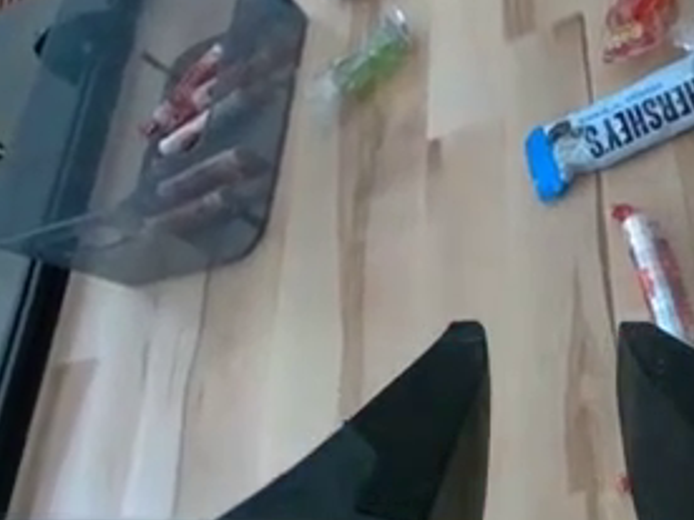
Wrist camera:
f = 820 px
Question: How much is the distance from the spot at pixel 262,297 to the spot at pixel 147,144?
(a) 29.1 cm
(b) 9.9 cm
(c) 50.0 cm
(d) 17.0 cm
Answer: d

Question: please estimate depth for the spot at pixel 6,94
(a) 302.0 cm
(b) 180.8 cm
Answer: a

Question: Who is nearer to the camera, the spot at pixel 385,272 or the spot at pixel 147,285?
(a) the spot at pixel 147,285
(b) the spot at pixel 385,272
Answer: b

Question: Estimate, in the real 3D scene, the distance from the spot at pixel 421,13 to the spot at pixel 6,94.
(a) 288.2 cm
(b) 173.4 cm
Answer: a

